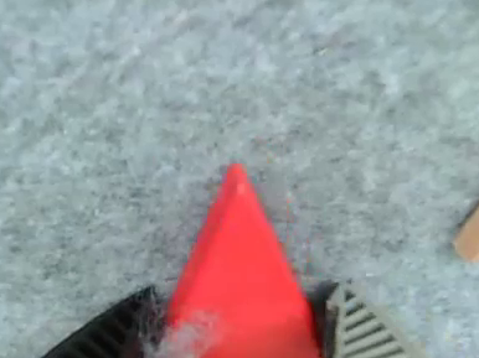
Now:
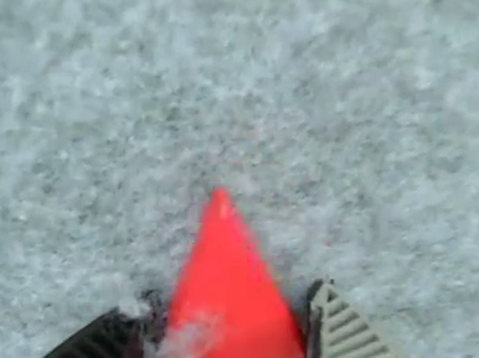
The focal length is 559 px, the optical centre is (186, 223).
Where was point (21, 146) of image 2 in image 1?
out of view
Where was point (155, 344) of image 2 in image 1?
moved
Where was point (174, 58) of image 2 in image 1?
[141, 147]
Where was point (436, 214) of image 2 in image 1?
[377, 286]
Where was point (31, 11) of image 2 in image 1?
[6, 101]
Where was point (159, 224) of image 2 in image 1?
[119, 282]
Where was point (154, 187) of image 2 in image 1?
[116, 251]
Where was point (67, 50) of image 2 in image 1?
[39, 134]
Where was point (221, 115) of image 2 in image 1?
[182, 196]
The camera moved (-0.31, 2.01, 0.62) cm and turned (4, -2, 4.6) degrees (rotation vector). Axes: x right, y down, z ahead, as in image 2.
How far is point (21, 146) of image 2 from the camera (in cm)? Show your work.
Match in image 1: out of view, so can't triangulate
Depth ~ 9.2 cm
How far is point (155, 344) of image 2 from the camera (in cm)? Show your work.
Match in image 1: it moved, so can't triangulate
Depth ~ 11.8 cm
